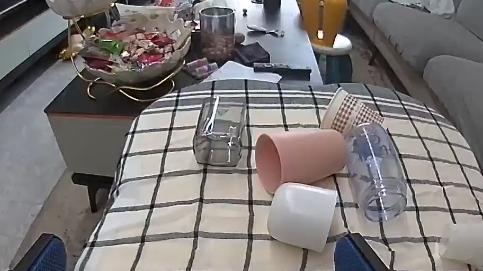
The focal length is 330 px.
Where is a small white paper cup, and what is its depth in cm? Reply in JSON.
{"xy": [467, 244], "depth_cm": 26.2}
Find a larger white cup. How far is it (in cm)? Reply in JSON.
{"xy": [302, 216], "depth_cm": 30.3}
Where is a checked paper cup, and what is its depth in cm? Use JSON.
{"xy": [350, 112], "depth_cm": 43.5}
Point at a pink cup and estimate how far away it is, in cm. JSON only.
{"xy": [300, 158], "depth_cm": 36.7}
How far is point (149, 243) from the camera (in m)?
0.352
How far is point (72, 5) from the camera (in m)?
0.619
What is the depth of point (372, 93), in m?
0.570
